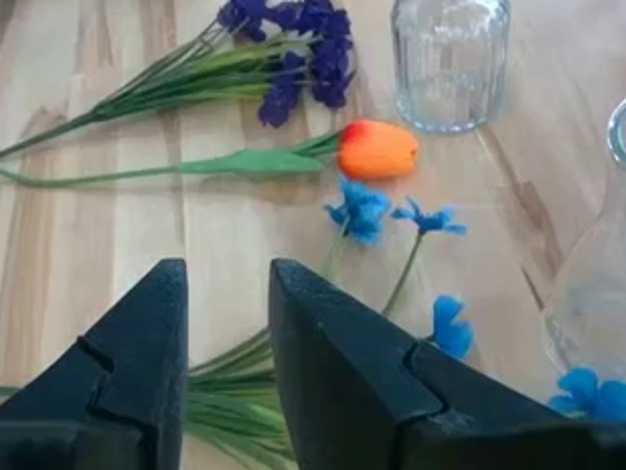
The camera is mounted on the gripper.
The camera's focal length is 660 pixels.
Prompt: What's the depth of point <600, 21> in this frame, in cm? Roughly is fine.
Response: The camera is 45 cm from point <600, 21>.

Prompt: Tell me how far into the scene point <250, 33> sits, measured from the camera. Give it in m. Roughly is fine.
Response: Roughly 0.45 m from the viewpoint.

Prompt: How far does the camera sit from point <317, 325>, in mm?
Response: Estimated at 83 mm.

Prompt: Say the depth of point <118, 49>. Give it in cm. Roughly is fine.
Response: Point <118, 49> sits about 51 cm away.

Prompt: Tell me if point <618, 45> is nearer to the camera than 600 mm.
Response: yes

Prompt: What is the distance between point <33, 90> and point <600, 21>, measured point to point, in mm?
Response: approx 408 mm

